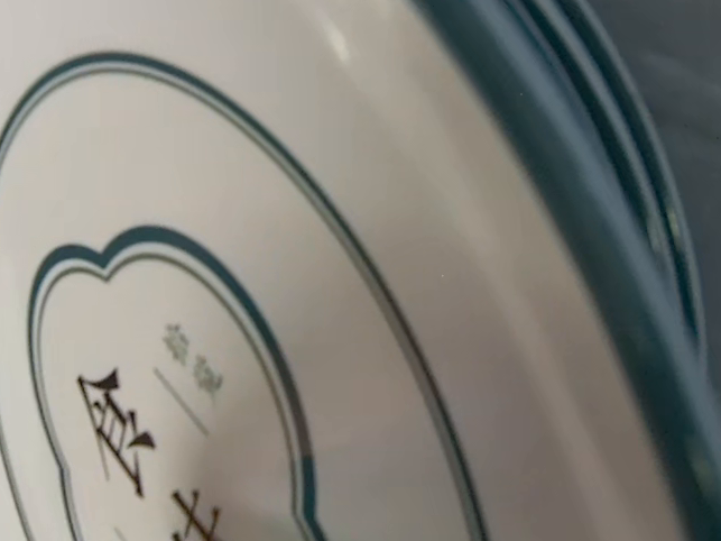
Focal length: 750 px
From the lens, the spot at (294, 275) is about 3.5 inches away.
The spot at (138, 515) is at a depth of 4.6 inches.
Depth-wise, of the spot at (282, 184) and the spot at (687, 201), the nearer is the spot at (282, 184).
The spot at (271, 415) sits 3.8 inches from the camera.
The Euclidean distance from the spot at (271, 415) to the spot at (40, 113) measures 2.2 inches.
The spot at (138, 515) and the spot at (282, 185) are 2.3 inches apart.
